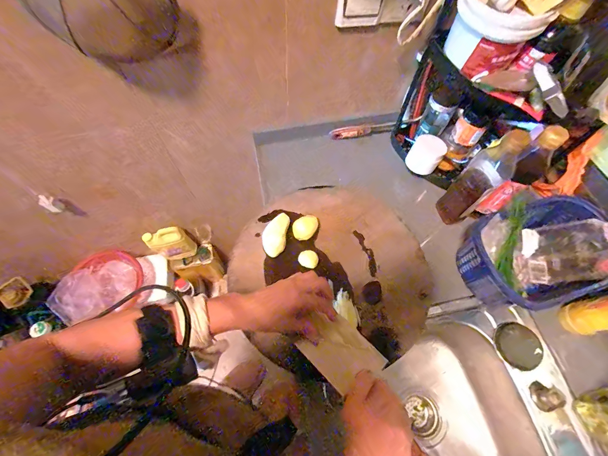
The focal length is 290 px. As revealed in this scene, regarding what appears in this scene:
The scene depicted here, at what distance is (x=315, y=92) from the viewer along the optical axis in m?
0.652

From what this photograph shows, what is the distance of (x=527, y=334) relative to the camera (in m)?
0.538

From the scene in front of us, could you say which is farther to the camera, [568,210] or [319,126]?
[319,126]

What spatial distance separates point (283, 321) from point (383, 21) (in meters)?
0.566

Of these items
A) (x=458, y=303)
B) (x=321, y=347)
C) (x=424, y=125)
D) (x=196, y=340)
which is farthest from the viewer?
(x=424, y=125)

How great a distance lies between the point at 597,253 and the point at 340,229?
451mm

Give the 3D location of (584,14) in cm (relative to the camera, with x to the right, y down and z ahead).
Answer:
(39.2, -29.8, 40.3)

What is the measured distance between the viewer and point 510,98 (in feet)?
1.437

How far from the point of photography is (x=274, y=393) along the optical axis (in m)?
0.377

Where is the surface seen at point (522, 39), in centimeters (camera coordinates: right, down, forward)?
(31.7, -27.4, 41.9)

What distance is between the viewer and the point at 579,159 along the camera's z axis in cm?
52.7

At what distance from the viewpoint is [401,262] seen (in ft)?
1.837

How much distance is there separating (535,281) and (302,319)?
0.485 metres

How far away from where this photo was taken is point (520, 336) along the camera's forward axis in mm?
539

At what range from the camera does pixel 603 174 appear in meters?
0.511

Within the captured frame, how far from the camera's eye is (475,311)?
56.8 cm

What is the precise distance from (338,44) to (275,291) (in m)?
0.492

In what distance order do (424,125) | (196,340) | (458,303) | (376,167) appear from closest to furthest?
(196,340)
(458,303)
(424,125)
(376,167)

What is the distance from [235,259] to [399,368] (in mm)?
456

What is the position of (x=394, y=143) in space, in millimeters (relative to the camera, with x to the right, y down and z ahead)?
(241, -225, 771)

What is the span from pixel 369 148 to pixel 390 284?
39.8 centimetres

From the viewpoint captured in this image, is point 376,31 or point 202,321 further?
point 376,31

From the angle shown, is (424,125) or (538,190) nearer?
(538,190)
